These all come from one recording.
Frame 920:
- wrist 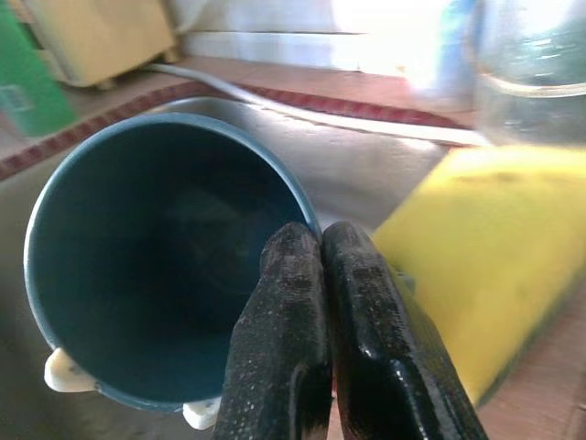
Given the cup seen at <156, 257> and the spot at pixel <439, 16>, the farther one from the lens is the spot at pixel <439, 16>.
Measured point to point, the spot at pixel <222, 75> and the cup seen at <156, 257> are 36.5 cm apart.
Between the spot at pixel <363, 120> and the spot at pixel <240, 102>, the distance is 16.7 cm.
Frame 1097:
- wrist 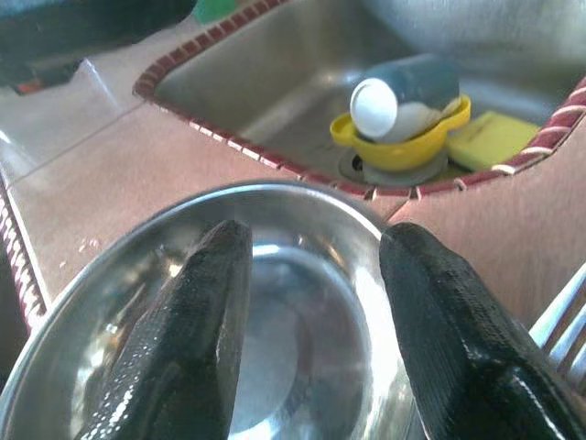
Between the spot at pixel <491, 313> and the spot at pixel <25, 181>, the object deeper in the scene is the spot at pixel <25, 181>.
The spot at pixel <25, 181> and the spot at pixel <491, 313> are 38.3 cm apart.
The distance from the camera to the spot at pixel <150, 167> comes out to 27.2 cm.
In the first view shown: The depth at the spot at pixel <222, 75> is 46.6 cm.
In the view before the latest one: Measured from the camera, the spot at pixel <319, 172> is 37.4 cm away.
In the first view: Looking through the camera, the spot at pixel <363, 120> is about 30.3 cm away.
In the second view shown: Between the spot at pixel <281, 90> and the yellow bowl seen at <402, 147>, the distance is 24.7 cm.
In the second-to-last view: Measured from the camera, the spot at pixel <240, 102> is 41.2 cm away.
